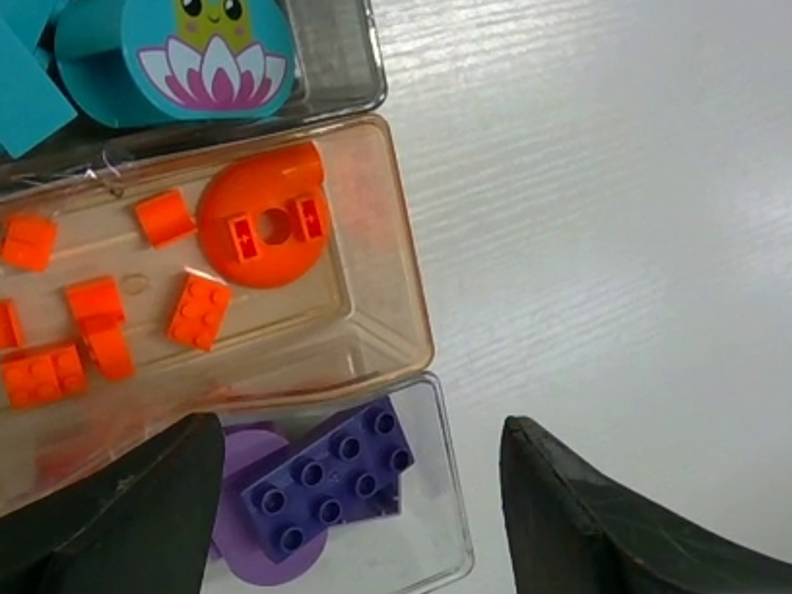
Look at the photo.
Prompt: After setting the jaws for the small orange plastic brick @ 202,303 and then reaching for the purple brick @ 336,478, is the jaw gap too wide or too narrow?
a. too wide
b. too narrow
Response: b

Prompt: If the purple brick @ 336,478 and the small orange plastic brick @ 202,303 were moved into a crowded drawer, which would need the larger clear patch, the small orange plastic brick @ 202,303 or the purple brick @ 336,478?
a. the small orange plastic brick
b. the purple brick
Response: b

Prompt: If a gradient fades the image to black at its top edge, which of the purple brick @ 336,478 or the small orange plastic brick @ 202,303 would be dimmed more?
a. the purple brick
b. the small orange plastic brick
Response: b

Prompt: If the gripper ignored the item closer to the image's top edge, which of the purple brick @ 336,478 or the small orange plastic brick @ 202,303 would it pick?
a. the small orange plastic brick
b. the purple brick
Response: b

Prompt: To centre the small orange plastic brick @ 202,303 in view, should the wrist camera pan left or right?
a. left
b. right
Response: a

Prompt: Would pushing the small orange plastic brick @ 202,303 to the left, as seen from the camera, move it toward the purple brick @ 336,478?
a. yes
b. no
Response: b

